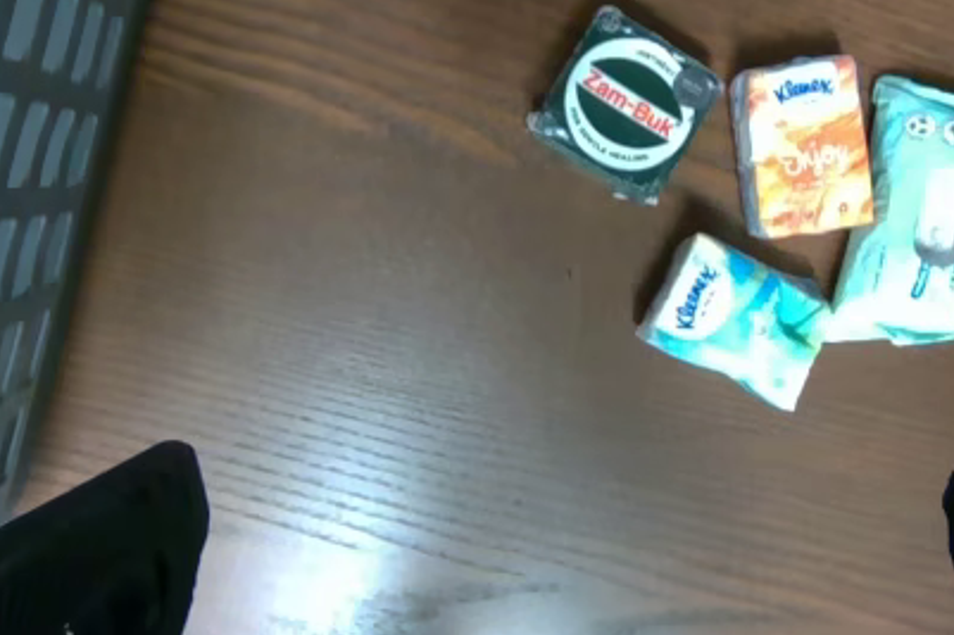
Q1. Left or right: which way does the small teal Kleenex pack seen at (x=736, y=315) travel to reach the long teal pack seen at (x=952, y=148) in this shot?
A1. right

Q2. To get the long teal pack seen at (x=952, y=148) onto the small teal Kleenex pack seen at (x=736, y=315), is the required image direction down or up?
A2. down

Q3. Moving the orange Kleenex pack seen at (x=798, y=120) horizontally to reach the long teal pack seen at (x=952, y=148): right or left?
A3. right

Q4. Is the small teal Kleenex pack seen at (x=736, y=315) broader than 2.1 cm?
A4. Yes.

Q5. Is the 2.3 cm finger gap too small to fit the orange Kleenex pack seen at (x=798, y=120)?
A5. Yes.

Q6. Toward the small teal Kleenex pack seen at (x=736, y=315) in the image: is the orange Kleenex pack seen at (x=798, y=120) moved up or down?
A6. down

